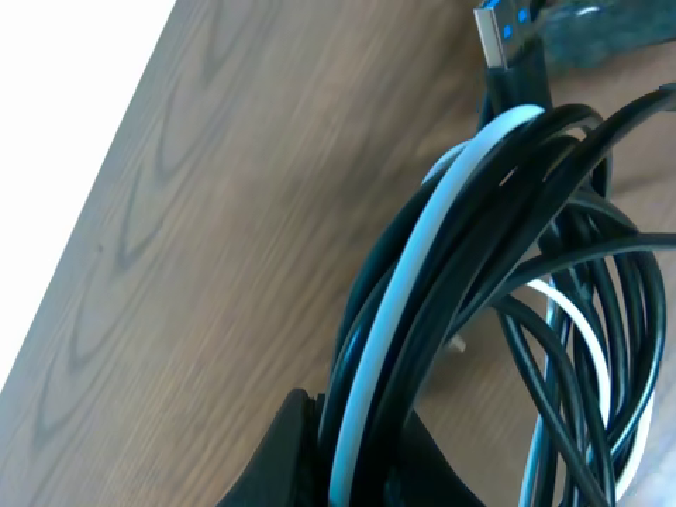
quick q: the spot at (430, 99) under 45 cm from the cam?
Answer:
yes
Which is nearer to us in this shot, the spot at (133, 320) or the spot at (259, 283)?
Answer:
the spot at (259, 283)
How much distance separates the camera from the spot at (335, 31)?
Answer:
35.5 cm
From this vantage point, how far off is the spot at (397, 464)?
Answer:
6.6 cm
Nearer to camera: the spot at (48, 48), or the spot at (595, 68)?
Answer:
the spot at (595, 68)
